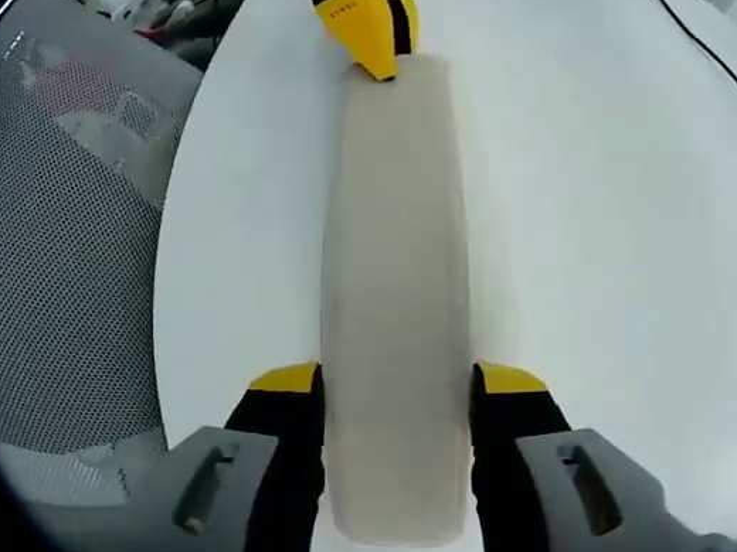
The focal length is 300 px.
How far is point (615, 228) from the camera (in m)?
0.127
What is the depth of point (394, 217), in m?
0.118
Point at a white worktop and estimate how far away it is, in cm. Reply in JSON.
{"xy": [603, 186], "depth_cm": 13.4}
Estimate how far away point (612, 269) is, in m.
0.121
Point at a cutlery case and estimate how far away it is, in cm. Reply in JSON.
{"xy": [397, 313], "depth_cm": 10.7}
